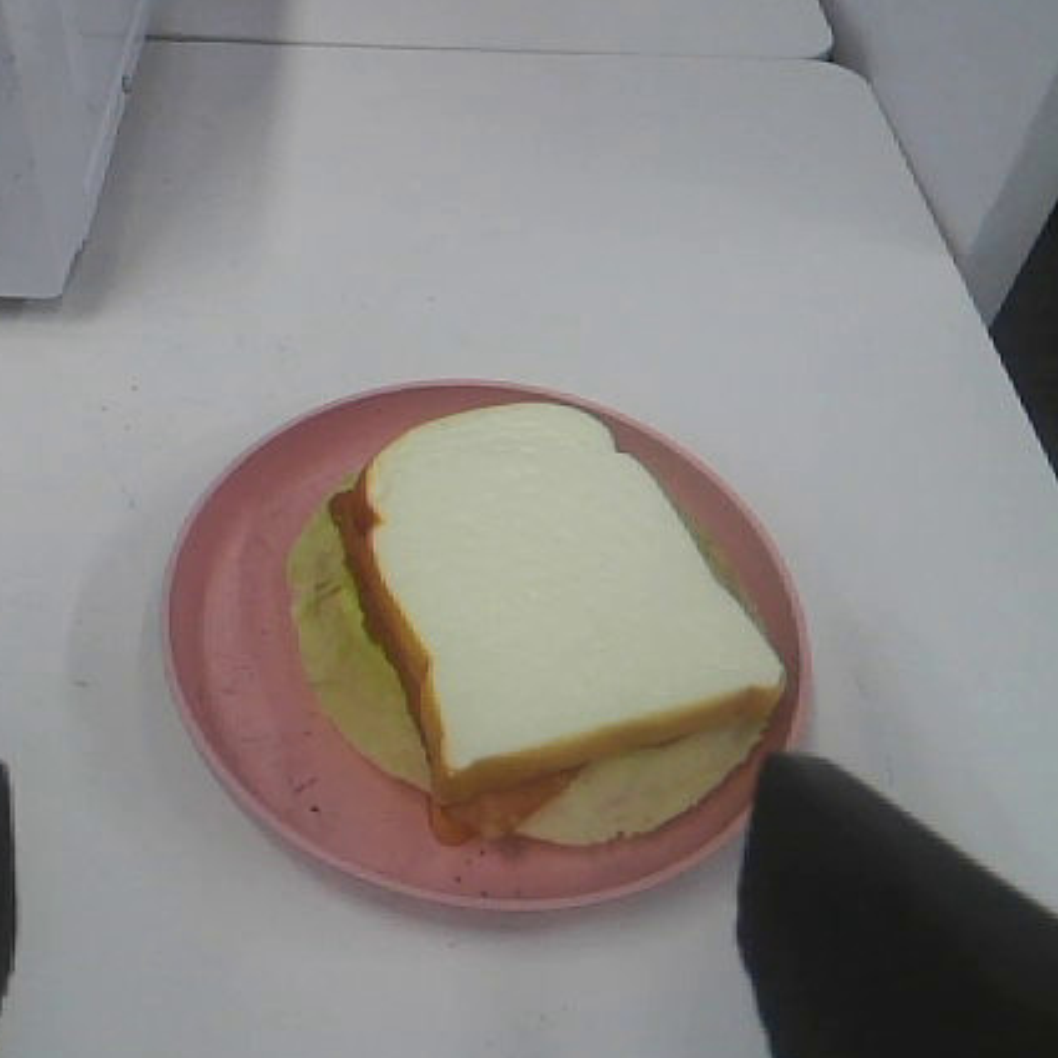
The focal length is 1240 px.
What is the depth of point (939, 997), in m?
0.086
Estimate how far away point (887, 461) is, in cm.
49.5
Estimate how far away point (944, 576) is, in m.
0.457
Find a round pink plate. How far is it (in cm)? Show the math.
Position in the image: (250, 710)
Opposite edges: (168, 646), (805, 646)
Apparent span = 805 − 168 = 637 px
Actual span ≈ 20.3 cm
Depth = focal length × actual span / apparent span = 1240 × 20.3 / 637 = 39.5 cm
